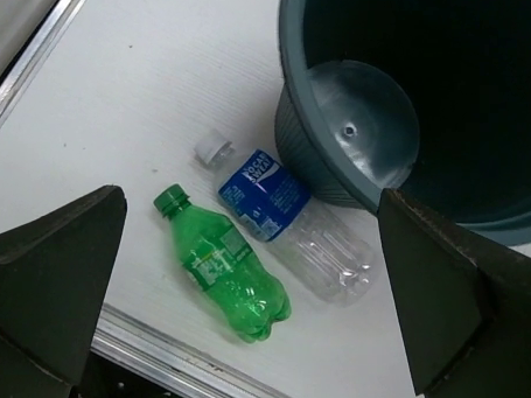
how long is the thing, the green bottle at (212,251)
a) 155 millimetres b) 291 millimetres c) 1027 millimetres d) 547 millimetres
a
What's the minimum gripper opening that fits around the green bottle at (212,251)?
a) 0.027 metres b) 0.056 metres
b
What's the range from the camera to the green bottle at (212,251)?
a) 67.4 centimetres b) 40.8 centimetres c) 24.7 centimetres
b
